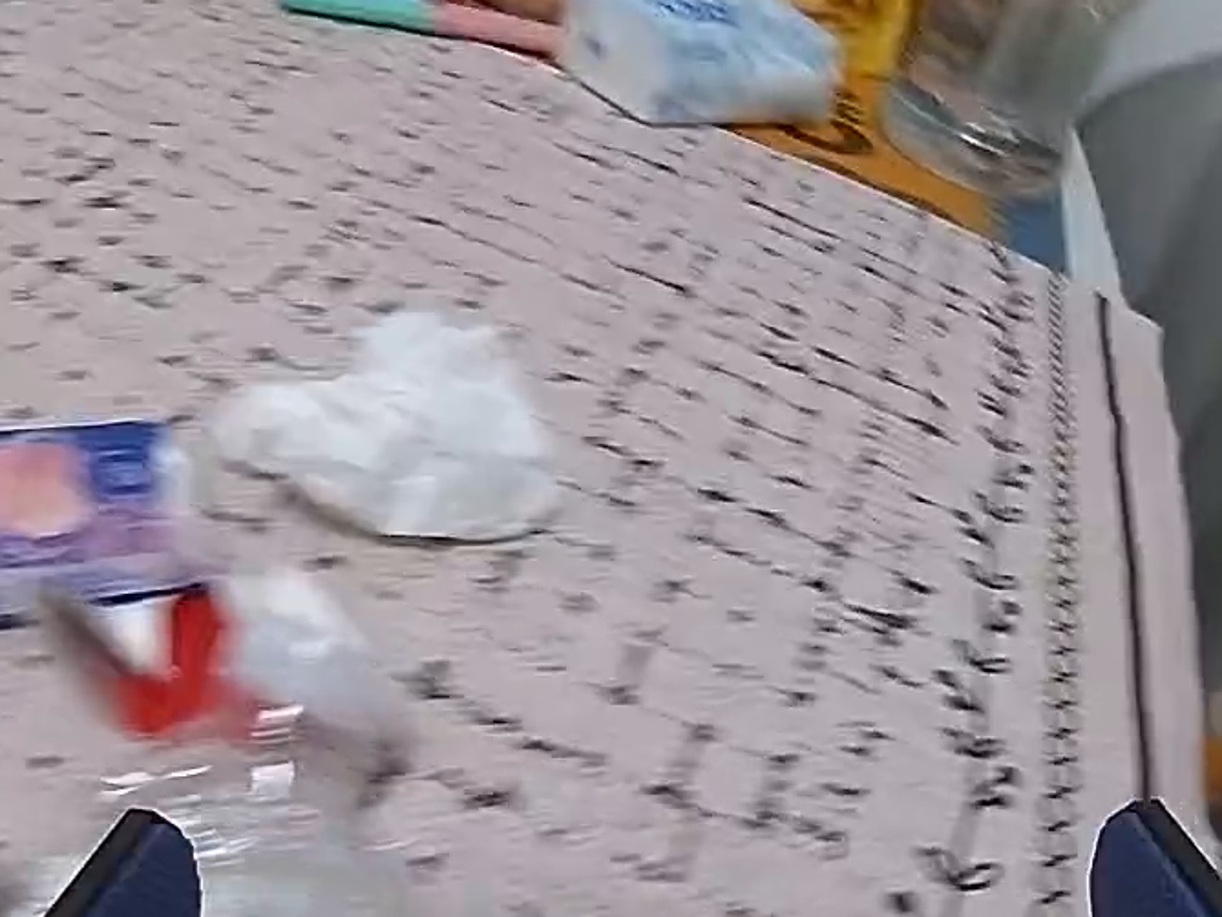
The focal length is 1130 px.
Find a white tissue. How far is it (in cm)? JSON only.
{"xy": [431, 442], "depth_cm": 27.5}
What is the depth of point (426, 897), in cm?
21.5
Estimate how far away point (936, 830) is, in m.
0.265
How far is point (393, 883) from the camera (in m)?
0.215
